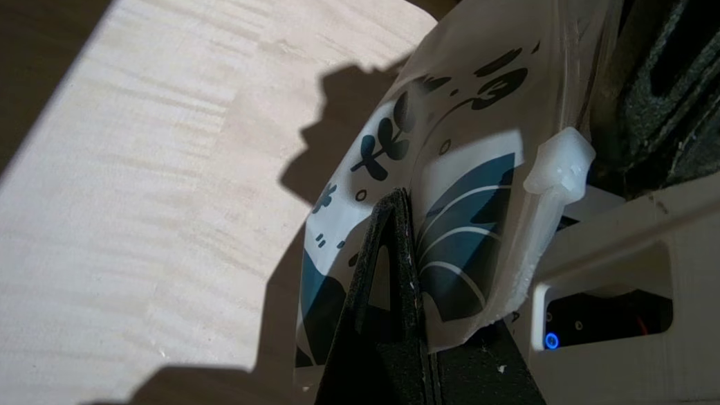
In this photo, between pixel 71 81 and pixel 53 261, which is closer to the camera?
pixel 53 261

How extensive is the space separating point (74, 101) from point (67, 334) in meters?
0.11

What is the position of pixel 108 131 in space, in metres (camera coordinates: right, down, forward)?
(-0.125, -0.035, 0.228)

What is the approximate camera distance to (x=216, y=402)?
201 mm

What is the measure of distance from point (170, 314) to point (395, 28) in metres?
0.24

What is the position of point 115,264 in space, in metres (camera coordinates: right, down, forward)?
(-0.112, 0.029, 0.207)

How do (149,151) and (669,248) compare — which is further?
(669,248)

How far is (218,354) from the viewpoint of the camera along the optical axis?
208 millimetres

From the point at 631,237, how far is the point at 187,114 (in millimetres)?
308

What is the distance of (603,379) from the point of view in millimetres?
305

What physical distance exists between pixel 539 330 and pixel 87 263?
35.6cm

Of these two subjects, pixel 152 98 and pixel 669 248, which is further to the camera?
pixel 669 248

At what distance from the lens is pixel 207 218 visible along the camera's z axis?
22.9 cm

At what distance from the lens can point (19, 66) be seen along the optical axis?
0.23 meters

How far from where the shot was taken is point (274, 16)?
0.29m

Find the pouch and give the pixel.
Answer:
(465, 242)

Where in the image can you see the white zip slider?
[559, 166]

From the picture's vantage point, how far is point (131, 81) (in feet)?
0.79

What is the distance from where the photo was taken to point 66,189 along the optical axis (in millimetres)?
212
